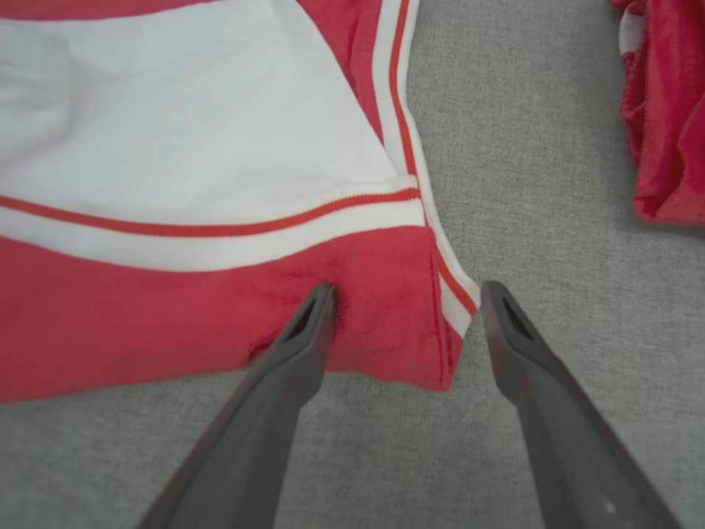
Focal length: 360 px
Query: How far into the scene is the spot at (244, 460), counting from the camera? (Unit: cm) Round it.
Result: 6cm
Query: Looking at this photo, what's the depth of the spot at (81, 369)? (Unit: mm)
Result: 116mm
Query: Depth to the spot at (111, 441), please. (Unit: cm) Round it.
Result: 12cm
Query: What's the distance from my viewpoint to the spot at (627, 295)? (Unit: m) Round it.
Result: 0.12m
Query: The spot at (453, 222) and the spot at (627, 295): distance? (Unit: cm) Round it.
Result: 7cm
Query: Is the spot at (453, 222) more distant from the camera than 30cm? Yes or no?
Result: No
